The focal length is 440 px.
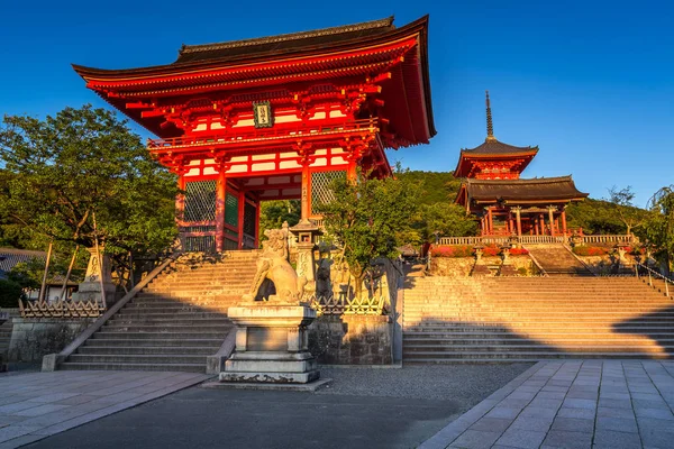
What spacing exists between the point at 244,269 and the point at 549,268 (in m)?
20.1

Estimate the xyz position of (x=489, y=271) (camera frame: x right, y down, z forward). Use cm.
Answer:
(1008, 309, 2925)

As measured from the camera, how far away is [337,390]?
25.3 feet

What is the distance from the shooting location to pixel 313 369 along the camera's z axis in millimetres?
8367

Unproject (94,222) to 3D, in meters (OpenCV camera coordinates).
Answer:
(-7.80, -0.05, 14.23)

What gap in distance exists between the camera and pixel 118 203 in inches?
584

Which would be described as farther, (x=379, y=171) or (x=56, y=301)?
(x=379, y=171)

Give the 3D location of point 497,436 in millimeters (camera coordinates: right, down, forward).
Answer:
(1584, 2095, 4371)

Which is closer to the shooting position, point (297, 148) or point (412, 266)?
point (297, 148)

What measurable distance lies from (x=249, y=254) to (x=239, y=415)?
12882mm

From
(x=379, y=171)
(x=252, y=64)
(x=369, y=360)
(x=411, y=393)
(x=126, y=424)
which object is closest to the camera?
(x=126, y=424)

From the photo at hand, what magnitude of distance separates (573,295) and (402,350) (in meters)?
8.38

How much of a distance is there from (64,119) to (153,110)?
8.48 meters

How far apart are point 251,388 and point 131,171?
10.3 metres

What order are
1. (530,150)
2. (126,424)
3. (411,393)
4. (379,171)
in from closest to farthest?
(126,424) < (411,393) < (379,171) < (530,150)

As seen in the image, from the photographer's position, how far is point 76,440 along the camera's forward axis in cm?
463

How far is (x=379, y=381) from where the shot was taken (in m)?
8.85

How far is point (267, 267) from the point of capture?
8.77 meters

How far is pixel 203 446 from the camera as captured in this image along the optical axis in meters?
4.36

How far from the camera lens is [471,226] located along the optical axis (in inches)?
1463

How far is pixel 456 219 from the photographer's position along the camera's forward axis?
36531mm

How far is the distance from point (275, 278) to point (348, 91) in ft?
46.7

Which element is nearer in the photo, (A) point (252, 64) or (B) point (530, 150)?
(A) point (252, 64)
